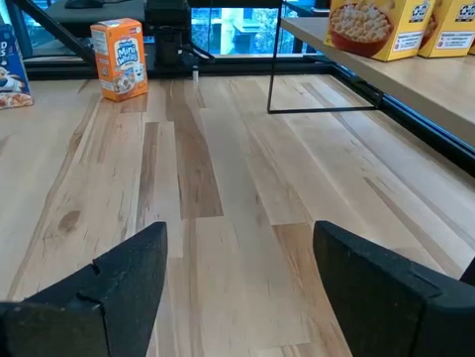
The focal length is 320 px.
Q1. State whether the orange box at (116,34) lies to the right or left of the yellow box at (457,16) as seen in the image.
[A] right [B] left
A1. [B]

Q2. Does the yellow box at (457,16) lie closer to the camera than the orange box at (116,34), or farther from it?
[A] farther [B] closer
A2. [B]

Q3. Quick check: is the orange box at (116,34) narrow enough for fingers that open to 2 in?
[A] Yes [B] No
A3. [B]

